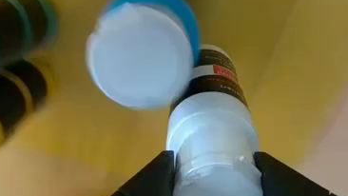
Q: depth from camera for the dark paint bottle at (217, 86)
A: 4.9 in
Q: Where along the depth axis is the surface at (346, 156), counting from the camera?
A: 8.1 in
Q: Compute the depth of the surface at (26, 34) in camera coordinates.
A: 5.7 in
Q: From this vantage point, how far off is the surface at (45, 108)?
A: 7.9 in
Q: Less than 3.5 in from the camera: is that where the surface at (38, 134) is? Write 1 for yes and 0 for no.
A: 0
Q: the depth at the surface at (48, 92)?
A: 7.2 in
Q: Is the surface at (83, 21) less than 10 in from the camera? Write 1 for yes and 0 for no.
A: 1
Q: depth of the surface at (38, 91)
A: 6.8 in
